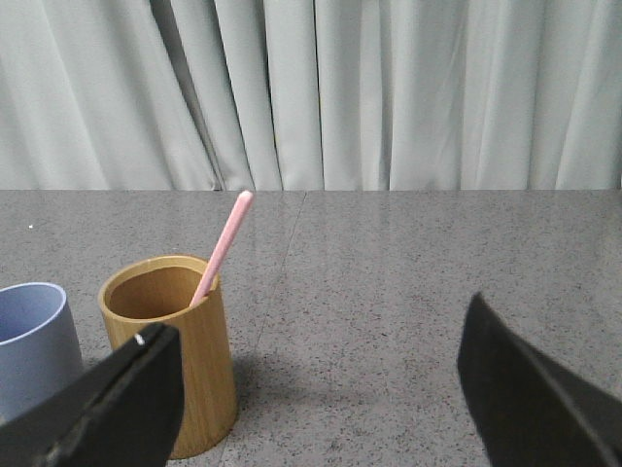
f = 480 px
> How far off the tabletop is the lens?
32 cm
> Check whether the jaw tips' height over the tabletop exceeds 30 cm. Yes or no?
no
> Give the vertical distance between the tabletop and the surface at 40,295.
10 cm
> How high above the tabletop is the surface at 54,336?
9 cm
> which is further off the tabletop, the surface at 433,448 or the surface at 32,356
the surface at 32,356
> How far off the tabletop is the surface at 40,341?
10 cm
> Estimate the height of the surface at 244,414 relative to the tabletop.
0 cm
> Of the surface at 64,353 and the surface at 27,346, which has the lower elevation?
the surface at 64,353
